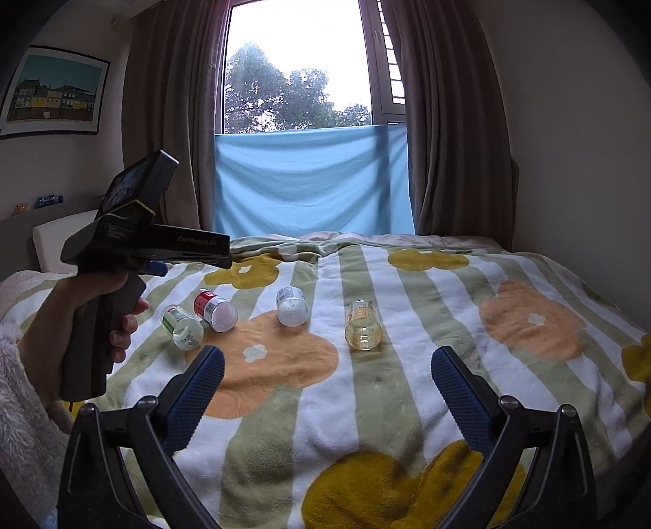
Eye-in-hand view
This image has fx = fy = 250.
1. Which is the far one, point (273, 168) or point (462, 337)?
point (273, 168)
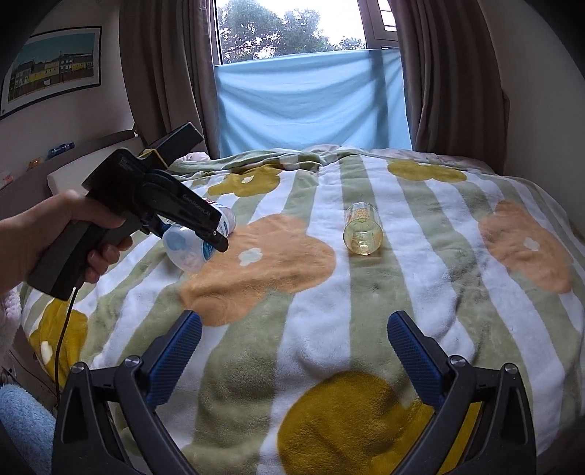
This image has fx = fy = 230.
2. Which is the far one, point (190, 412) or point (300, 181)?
point (300, 181)
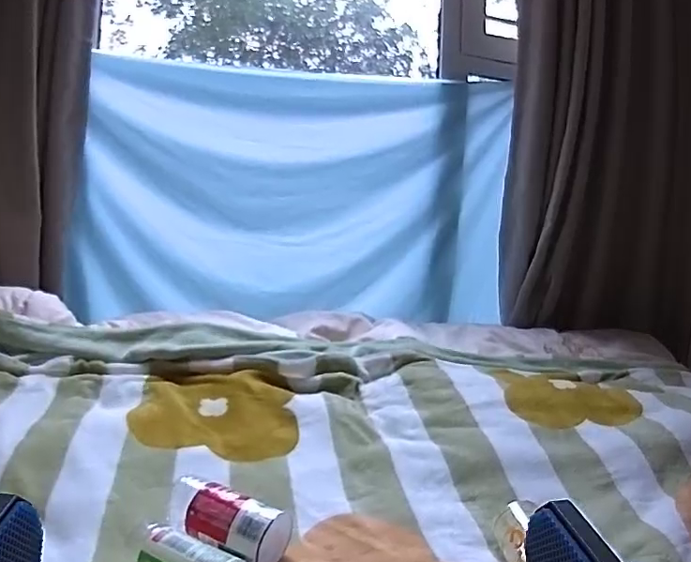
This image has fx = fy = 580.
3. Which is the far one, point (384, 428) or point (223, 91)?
point (223, 91)
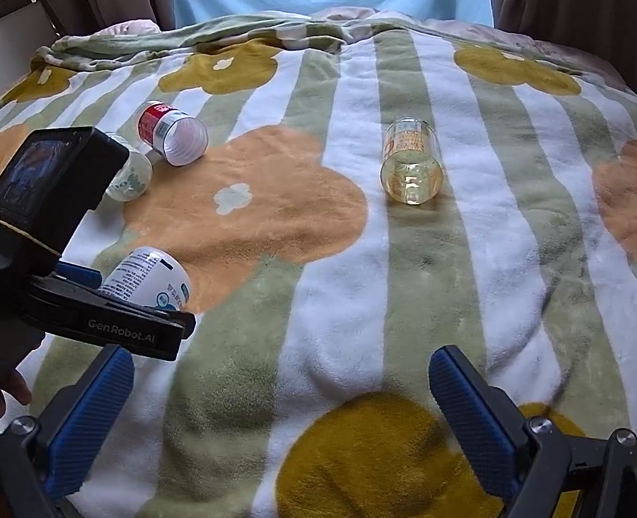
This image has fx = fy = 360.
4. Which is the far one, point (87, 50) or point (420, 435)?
point (87, 50)
